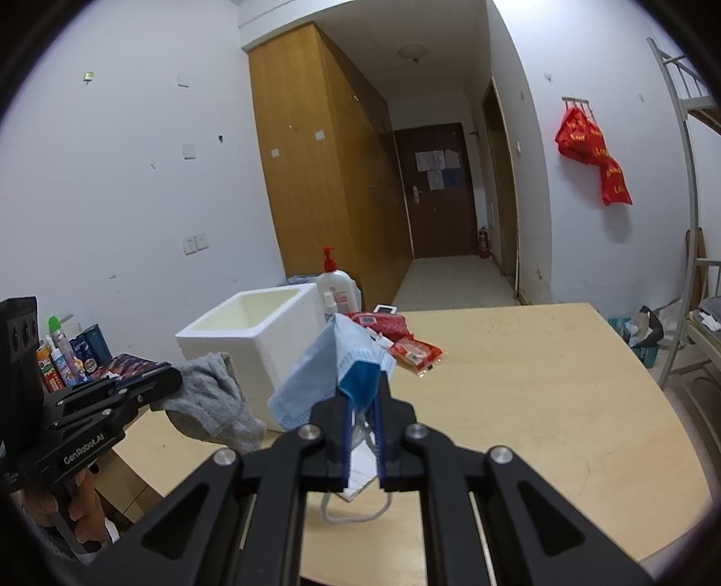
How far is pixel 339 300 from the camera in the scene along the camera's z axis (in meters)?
0.57

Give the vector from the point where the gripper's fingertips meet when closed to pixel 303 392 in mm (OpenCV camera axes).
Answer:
(-41, 23, 54)

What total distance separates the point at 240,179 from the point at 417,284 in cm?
223.8

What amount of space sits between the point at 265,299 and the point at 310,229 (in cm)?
149.9

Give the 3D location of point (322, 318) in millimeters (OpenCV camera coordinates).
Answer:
(-64, 19, 454)

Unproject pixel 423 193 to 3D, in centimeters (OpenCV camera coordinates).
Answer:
(92.9, -170.1, 382.6)

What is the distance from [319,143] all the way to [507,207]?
2.09 metres

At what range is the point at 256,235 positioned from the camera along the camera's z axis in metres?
1.73

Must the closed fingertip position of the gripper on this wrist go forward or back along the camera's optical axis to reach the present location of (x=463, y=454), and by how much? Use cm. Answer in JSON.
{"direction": "back", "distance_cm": 5.8}

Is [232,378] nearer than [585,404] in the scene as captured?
Yes

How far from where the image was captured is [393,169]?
10.964 feet

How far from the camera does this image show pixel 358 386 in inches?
3.94

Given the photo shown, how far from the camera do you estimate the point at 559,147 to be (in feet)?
3.42

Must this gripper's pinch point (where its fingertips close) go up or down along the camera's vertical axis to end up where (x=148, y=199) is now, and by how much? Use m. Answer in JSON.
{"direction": "up", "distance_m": 0.538}

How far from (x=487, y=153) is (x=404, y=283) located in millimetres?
1923

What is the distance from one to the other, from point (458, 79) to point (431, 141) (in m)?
1.11

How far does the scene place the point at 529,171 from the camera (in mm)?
1466

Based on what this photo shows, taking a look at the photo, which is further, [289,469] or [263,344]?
[263,344]

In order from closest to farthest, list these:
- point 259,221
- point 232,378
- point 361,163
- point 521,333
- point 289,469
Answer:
point 289,469 → point 232,378 → point 521,333 → point 259,221 → point 361,163

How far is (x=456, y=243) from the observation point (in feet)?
13.04

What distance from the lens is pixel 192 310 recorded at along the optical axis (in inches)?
48.37

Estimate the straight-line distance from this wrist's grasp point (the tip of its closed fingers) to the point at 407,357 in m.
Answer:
0.33

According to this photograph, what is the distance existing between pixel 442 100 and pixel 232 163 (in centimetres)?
339.5

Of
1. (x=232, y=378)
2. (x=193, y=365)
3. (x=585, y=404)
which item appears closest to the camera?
(x=193, y=365)

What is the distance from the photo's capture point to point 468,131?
10.576 feet

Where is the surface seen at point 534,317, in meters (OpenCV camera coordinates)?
(0.378, 0.024, 0.519)

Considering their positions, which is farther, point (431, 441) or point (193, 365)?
point (193, 365)
